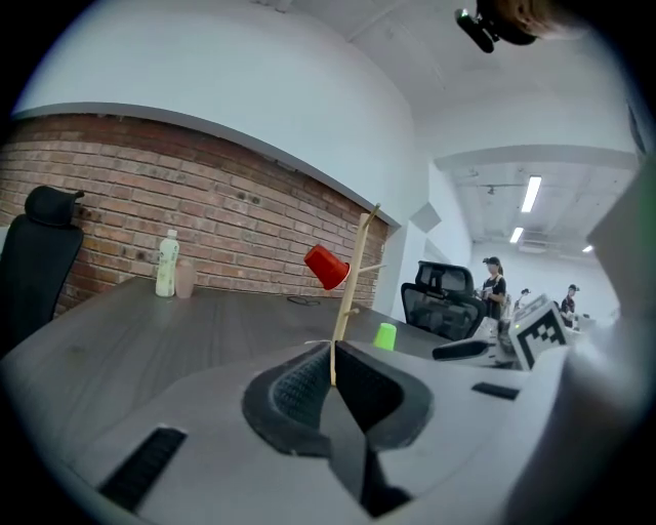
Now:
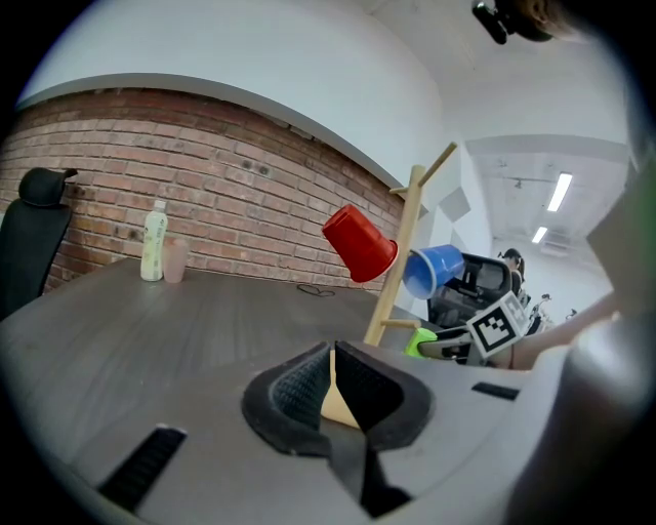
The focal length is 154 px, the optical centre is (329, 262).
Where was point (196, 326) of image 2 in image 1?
[214, 329]
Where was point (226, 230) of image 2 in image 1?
[225, 252]
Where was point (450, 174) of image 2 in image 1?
[419, 192]
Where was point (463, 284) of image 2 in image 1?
[430, 288]
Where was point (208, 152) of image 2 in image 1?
[207, 184]
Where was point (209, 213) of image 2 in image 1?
[210, 238]
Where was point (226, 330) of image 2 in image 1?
[237, 331]
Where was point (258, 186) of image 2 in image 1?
[252, 214]
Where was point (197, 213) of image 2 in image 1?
[199, 238]
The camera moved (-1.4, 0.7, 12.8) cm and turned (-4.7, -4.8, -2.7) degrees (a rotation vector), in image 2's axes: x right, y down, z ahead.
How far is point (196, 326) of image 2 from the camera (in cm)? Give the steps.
In image 1: (214, 329)
Lens distortion: too large to triangulate
Depth by eye ≈ 22.8 cm
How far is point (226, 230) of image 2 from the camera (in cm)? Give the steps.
In image 1: (225, 252)
Lens distortion: too large to triangulate
Depth by eye ≈ 53.2 cm
